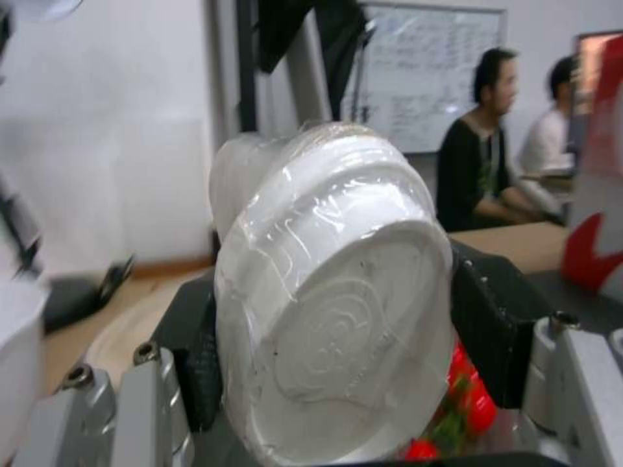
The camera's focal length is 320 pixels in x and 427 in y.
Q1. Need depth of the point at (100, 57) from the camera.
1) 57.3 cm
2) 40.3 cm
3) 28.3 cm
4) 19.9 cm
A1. 1

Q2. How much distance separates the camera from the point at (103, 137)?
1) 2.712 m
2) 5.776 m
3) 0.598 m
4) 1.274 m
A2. 3

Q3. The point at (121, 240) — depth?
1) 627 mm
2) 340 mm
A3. 1

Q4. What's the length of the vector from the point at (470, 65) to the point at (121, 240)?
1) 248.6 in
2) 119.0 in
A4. 2

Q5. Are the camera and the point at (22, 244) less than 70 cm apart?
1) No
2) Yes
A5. 2

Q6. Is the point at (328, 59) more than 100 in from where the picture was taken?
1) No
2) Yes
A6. 1

